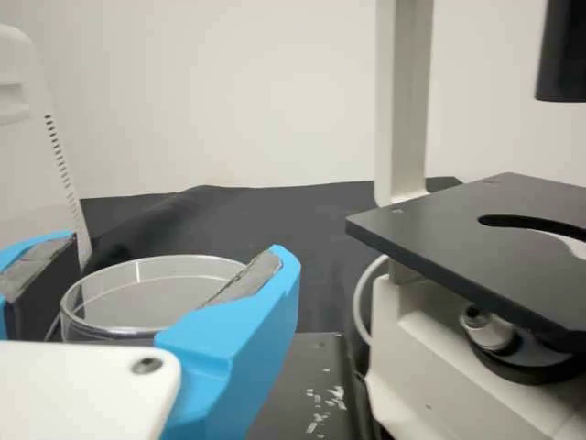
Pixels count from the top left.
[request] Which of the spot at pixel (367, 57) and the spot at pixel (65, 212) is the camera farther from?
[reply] spot at pixel (367, 57)
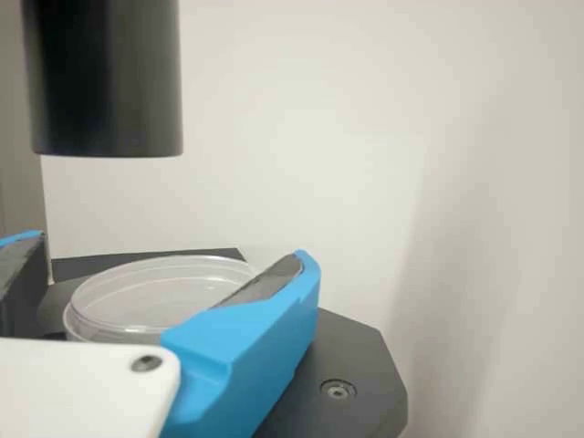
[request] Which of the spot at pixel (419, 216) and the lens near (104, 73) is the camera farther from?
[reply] spot at pixel (419, 216)
